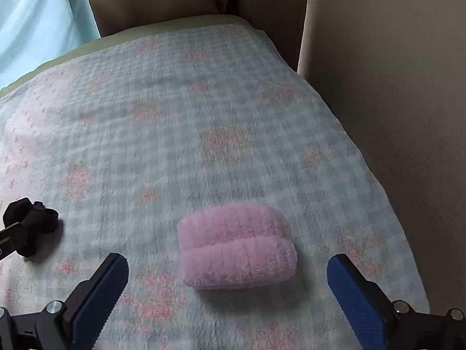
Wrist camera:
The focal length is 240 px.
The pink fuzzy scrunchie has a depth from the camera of 0.141 meters.
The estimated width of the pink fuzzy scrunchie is 0.075 meters.
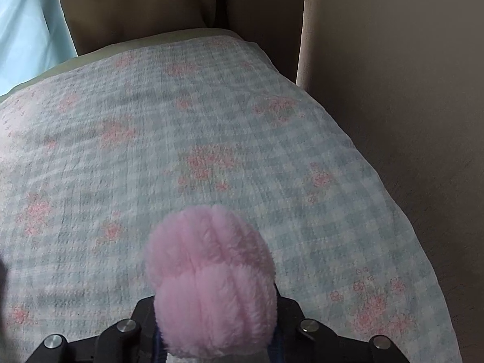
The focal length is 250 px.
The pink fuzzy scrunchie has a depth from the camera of 0.080 meters.
